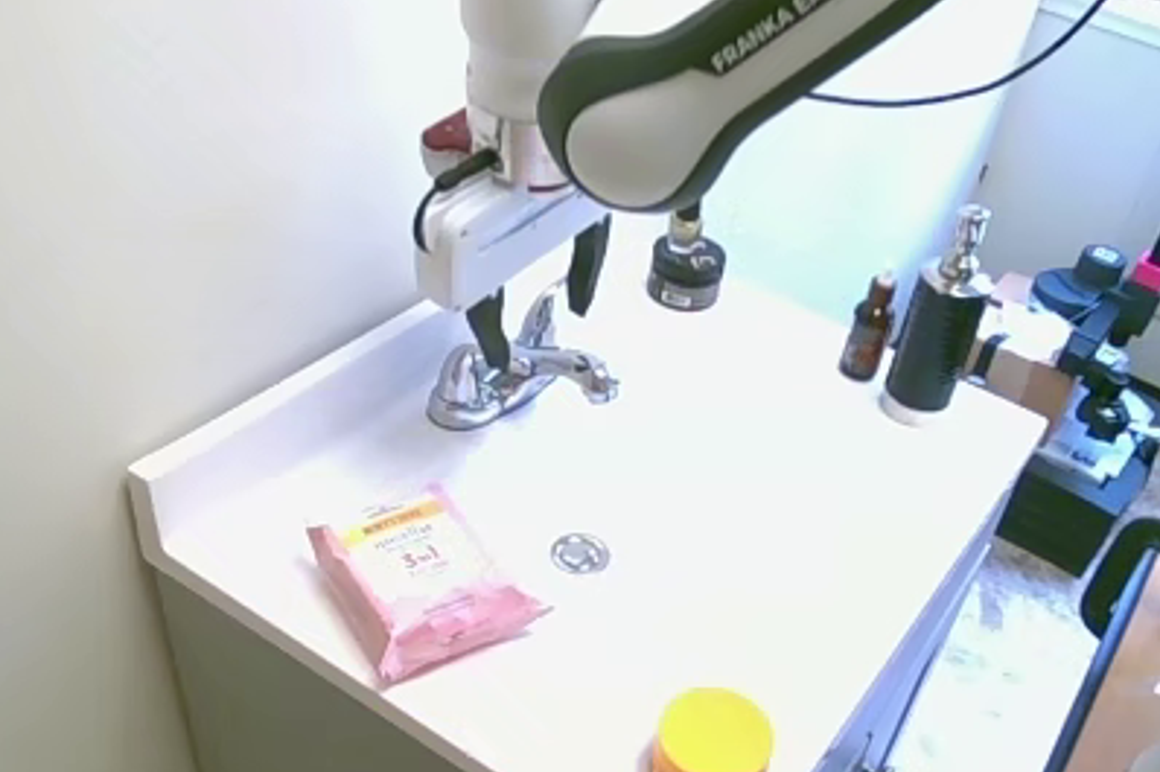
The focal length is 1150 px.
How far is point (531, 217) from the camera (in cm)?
76.7
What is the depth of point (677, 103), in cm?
56.8
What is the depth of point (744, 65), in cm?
55.2
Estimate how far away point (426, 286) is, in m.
0.756
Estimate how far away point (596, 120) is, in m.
0.580
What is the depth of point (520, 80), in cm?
67.2
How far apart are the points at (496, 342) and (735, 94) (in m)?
0.321
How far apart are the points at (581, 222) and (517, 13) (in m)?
0.193
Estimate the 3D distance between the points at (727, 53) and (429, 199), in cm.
23.6
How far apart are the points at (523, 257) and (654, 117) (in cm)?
23.1
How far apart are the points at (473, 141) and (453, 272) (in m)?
0.083
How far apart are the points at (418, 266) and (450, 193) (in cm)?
5.9
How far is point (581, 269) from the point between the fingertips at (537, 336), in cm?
6.3
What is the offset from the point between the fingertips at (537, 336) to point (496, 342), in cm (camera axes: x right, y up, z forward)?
-2.4, -1.4, -5.9
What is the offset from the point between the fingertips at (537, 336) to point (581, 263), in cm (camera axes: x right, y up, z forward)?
3.5, 5.1, -2.5
